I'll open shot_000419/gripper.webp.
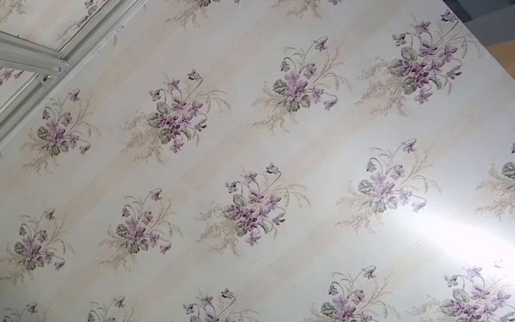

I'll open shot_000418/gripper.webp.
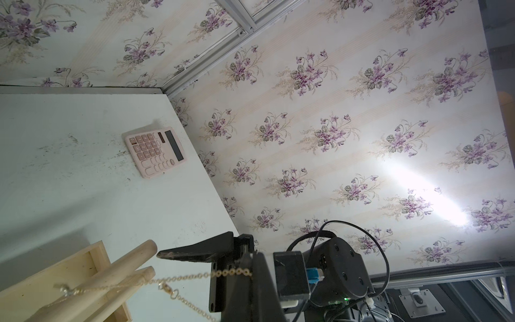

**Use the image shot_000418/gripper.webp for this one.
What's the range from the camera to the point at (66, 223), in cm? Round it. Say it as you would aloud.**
thirty-three centimetres

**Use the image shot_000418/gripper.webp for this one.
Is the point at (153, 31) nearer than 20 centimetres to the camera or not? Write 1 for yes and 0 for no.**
0

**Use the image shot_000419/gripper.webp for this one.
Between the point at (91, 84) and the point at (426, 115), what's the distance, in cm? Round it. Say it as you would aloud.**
fifty-eight centimetres

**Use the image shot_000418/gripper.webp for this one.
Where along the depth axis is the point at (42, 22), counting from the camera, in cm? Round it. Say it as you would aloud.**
twenty-eight centimetres

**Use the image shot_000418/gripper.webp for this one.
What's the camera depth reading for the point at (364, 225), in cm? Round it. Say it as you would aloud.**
seventy-two centimetres

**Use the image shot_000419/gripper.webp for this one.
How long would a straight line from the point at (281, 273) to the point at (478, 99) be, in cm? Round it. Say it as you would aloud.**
forty-two centimetres

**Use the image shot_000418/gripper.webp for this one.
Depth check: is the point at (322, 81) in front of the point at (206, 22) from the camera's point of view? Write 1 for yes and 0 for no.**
0

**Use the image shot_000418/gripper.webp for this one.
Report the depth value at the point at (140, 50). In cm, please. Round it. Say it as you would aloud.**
forty-six centimetres

